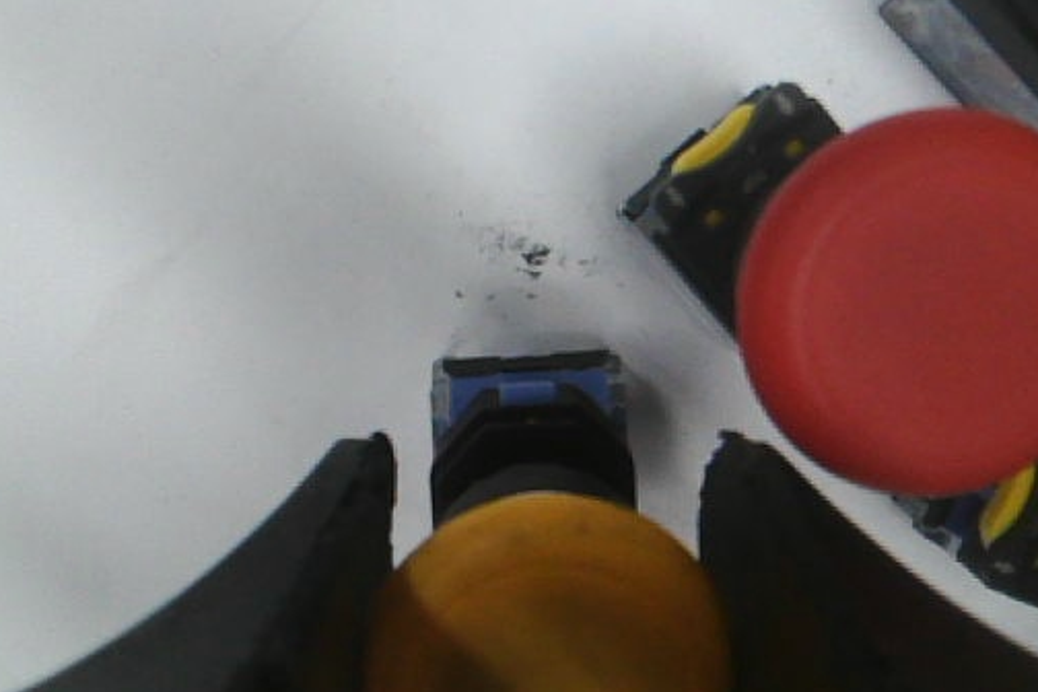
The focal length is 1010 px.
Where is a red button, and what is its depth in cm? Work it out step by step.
Pixel: (936, 279)
Edges: (845, 475), (1020, 123)
Span in pixels = sqrt((1020 - 845)^2 + (475 - 123)^2) = 393 px
Real span: about 3.8 cm
Distance from the camera = focal length * real span / span in pixels = 1010 * 3.8 / 393 = 9.8 cm
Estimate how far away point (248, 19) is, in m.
0.160
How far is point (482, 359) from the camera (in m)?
0.158
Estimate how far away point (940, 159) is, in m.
0.095
